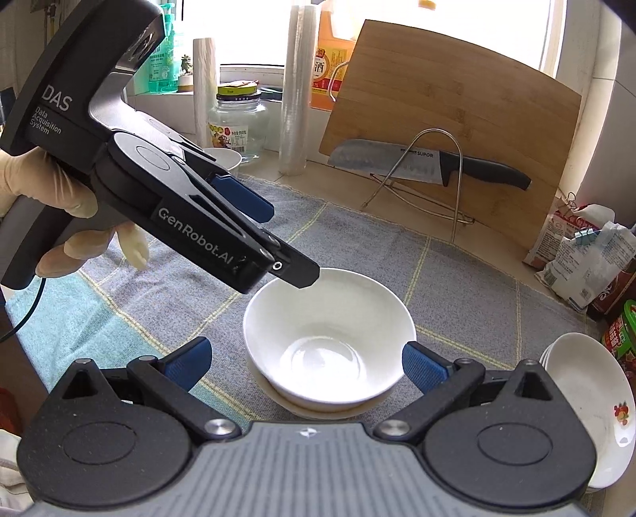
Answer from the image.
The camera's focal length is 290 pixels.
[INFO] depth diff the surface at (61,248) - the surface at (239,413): -0.080 meters
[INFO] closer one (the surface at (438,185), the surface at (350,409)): The surface at (350,409)
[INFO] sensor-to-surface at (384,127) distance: 0.385 meters
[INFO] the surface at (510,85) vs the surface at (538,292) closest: The surface at (510,85)
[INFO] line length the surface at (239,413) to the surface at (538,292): 0.417 meters
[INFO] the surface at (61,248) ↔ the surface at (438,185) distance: 0.417 meters
